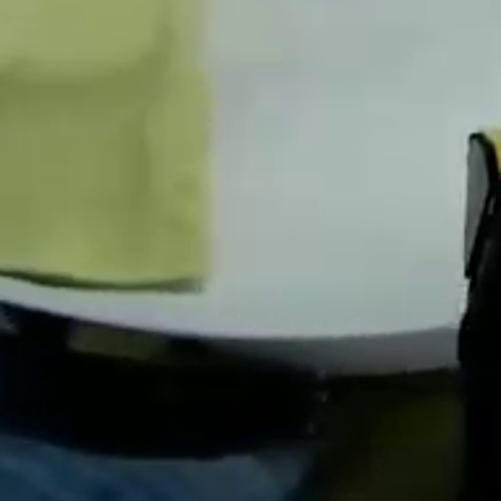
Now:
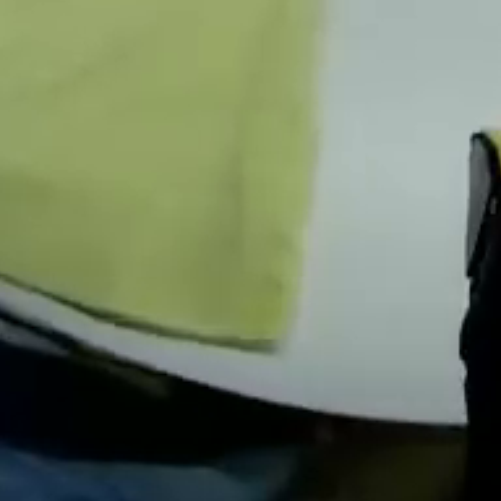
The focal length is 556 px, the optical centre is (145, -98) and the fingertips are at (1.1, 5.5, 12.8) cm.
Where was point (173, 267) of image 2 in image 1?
[94, 227]
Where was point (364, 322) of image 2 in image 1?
[271, 252]
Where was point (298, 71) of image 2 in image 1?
[185, 46]
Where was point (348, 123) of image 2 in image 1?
[236, 85]
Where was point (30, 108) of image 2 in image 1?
out of view
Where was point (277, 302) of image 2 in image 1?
[189, 244]
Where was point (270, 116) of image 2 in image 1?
[165, 88]
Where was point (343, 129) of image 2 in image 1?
[232, 90]
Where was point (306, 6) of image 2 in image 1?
out of view
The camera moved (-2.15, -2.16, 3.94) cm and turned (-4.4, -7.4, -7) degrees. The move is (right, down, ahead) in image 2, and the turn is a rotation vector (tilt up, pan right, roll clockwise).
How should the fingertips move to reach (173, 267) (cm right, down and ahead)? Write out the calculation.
In image 1: (94, 227)
Lens distortion: too large to triangulate
Depth by eye: about 19.0 cm
Right of the camera: about 1.1 cm
Down from the camera: about 14.8 cm
From the fingertips = (right, down, depth) - fingertips = (1.1, 14.8, 19.0) - (1.1, 5.5, 12.8) = (0.0, 9.3, 6.2) cm
If I closed now, would that point be between the fingertips? no
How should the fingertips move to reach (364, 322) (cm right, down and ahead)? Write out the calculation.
In image 1: (271, 252)
Lens distortion: too large to triangulate
Depth by eye: about 14.5 cm
Right of the camera: about 7.8 cm
Down from the camera: about 15.1 cm
From the fingertips = (right, down, depth) - fingertips = (7.8, 15.1, 14.5) - (1.1, 5.5, 12.8) = (6.7, 9.6, 1.7) cm
If I closed now, would that point be between the fingertips? no
